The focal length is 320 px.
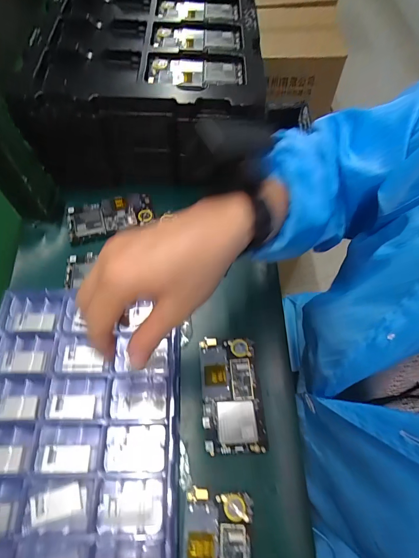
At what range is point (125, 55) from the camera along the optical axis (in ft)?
1.458

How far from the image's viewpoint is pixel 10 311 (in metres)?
0.361

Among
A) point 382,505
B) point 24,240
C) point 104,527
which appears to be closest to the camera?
point 382,505

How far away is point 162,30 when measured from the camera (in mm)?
487

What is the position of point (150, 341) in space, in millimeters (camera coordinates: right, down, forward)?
(-41, 43, 213)

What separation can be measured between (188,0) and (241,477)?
2.228 feet

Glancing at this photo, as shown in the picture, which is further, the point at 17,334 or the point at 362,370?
the point at 17,334

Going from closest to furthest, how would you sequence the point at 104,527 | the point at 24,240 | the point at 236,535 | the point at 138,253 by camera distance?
the point at 138,253 < the point at 104,527 < the point at 236,535 < the point at 24,240

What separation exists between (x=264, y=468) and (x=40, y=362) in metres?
0.265

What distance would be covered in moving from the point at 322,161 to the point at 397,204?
0.224 feet

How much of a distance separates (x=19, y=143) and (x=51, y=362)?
0.257 metres

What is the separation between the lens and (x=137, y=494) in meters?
0.287

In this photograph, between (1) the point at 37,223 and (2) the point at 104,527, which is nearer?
(2) the point at 104,527

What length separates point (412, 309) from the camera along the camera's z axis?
8.37 inches

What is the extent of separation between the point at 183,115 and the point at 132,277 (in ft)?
0.978

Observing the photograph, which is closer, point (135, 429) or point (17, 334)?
point (135, 429)

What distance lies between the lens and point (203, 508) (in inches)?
12.01

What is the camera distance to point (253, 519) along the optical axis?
30.6 centimetres

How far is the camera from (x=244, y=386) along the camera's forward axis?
36.2 centimetres

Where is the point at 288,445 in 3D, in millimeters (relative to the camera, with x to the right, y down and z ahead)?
(86, 182, 345)

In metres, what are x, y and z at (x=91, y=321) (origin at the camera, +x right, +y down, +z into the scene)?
(-0.075, 0.027, 0.199)

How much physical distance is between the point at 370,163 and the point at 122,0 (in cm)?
51.2

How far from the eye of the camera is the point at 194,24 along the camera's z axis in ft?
1.589
